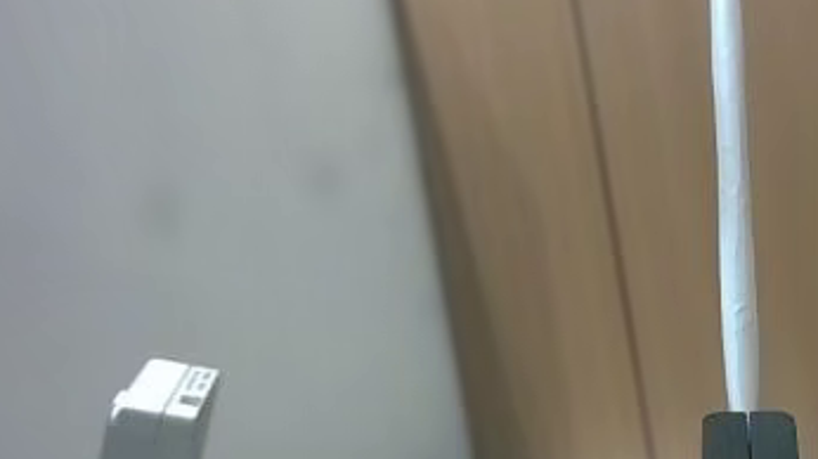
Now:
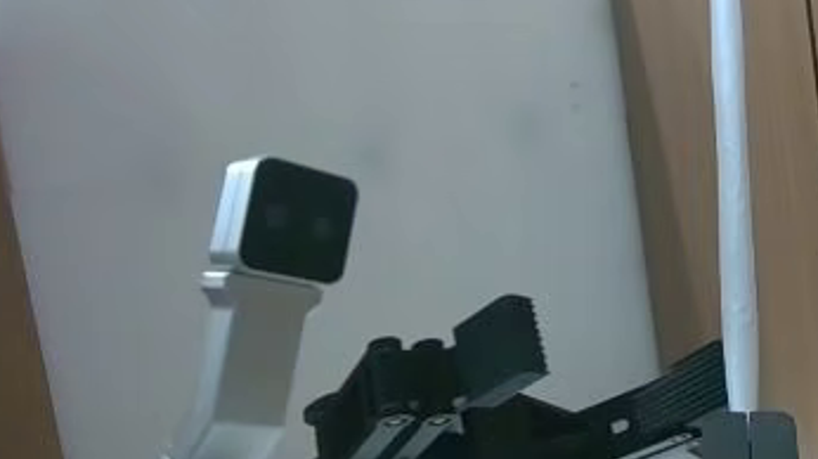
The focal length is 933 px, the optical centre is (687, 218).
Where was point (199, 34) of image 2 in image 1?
out of view
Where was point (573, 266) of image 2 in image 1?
[378, 312]
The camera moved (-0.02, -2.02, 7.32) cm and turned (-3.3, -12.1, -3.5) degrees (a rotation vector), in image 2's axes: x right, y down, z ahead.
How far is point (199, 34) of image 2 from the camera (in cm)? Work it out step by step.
Same point in image 1: out of view, so can't triangulate
Depth ≈ 77.5 cm
